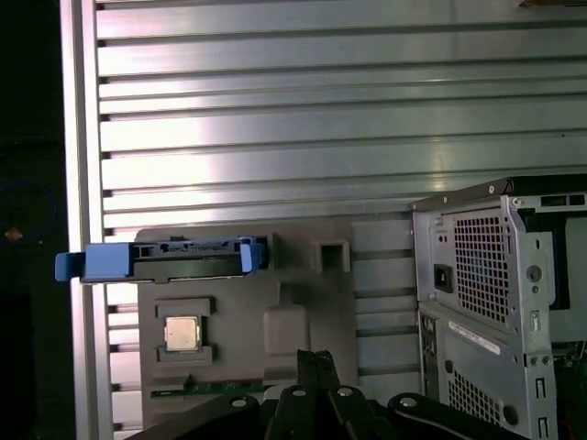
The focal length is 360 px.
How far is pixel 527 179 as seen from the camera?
8.27 inches

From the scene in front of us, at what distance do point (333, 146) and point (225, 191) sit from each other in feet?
0.40

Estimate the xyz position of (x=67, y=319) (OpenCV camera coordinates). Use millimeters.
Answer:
(-735, 310, 1166)

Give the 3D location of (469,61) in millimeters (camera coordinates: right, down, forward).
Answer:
(188, -174, 386)

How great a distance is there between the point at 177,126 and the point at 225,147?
54mm

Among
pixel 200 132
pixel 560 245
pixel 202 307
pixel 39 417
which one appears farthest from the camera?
pixel 39 417

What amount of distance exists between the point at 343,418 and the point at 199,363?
0.947ft

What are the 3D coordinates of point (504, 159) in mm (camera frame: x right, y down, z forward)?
(225, -69, 383)

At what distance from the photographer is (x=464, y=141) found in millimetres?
383

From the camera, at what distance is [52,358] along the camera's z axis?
45.59 inches

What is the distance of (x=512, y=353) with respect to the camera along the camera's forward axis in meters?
0.21

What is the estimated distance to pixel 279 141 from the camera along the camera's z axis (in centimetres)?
37.9

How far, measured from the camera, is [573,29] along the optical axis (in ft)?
1.28

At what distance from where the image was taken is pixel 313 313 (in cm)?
36.8

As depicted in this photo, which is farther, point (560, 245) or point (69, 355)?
point (69, 355)

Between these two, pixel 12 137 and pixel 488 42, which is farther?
pixel 12 137

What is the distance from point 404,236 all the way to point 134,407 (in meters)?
0.33

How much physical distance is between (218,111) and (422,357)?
32.5cm

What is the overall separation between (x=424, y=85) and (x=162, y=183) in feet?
0.97

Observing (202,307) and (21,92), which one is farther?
(21,92)

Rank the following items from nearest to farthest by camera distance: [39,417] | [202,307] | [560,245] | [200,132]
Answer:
[560,245] → [202,307] → [200,132] → [39,417]

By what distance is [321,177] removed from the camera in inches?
14.90

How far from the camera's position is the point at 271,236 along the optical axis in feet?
1.09
